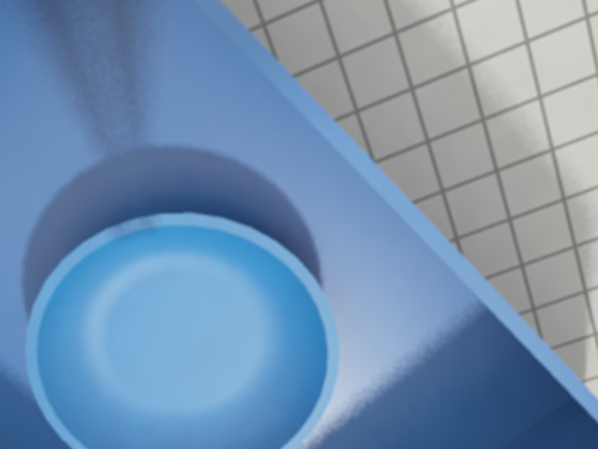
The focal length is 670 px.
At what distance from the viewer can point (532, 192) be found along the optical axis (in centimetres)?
19.6

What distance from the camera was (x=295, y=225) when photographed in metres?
0.187

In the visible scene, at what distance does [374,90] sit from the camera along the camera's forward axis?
0.596 feet

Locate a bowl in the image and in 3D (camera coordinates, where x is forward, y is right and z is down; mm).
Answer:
(183, 350), at (190, -33, 36)

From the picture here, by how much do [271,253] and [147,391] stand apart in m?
0.060

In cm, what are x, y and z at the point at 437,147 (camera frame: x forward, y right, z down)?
(18.9, 3.6, -2.0)

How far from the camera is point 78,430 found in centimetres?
18.3

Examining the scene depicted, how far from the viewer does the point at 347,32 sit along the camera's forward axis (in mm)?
176

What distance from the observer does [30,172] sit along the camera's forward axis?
17.2cm

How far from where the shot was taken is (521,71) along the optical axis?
18.5 cm

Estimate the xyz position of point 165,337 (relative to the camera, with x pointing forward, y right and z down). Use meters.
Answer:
(0.188, -0.038, 0.032)

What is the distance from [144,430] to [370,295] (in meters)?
0.078

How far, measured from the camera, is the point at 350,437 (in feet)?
0.693
